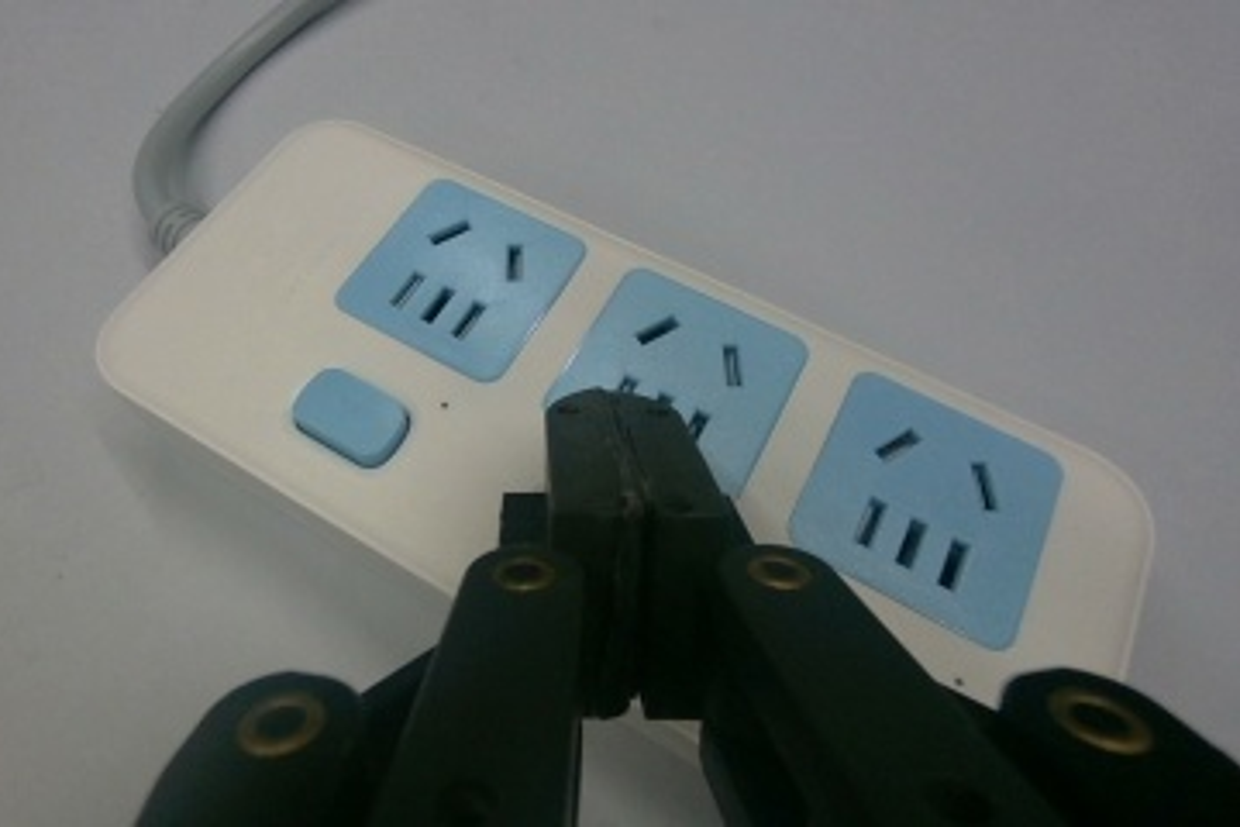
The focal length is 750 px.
(1) How wide is the blue rocker switch, for grasping purposes (cm)? Answer in JSON.
Solution: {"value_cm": 1.2}
(2) How far is the power strip at (611, 356) away from the blue rocker switch at (349, 418) (cm)? Answer in JSON.
Solution: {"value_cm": 4.4}
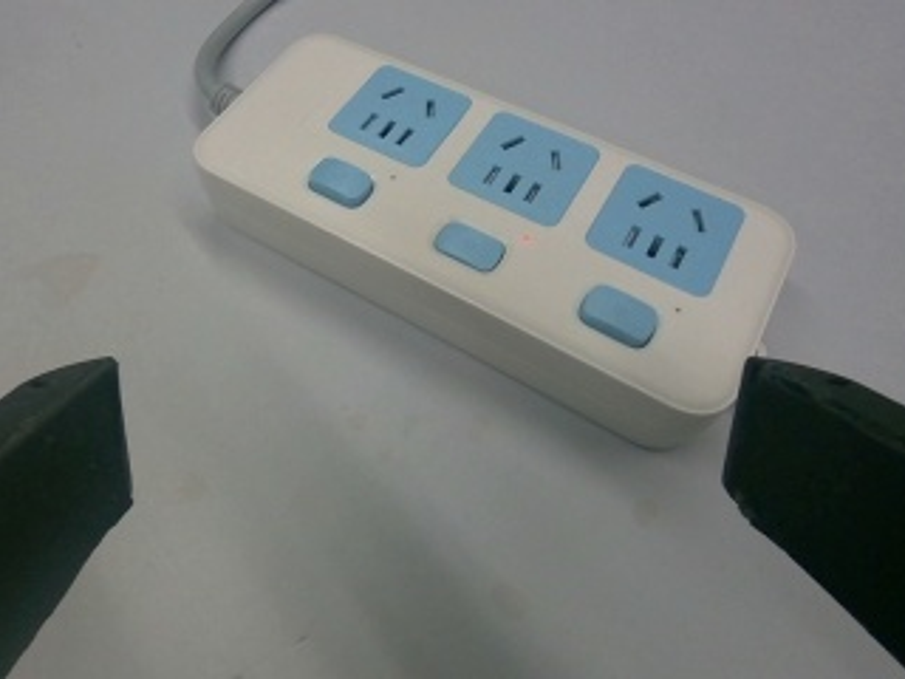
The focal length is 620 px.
(3) How wide is the strip, for grasping purposes (cm)? Answer in JSON.
Solution: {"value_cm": 7.2}
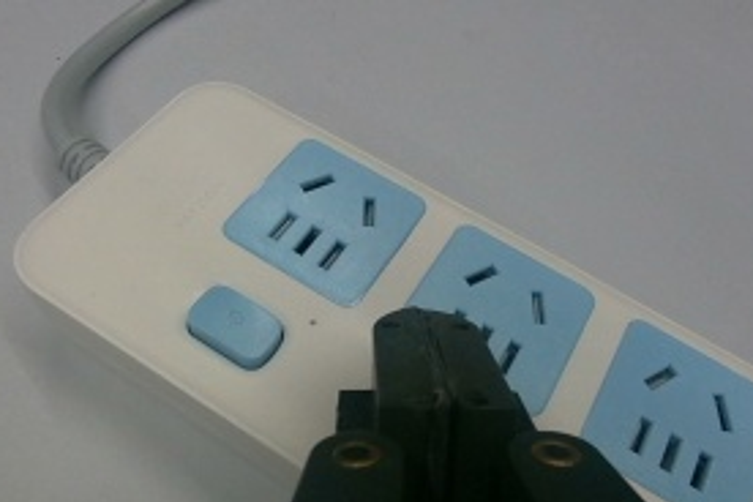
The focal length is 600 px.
(4) How wide is the blue switch button, for grasping purposes (cm)? Answer in JSON.
Solution: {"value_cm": 1.2}
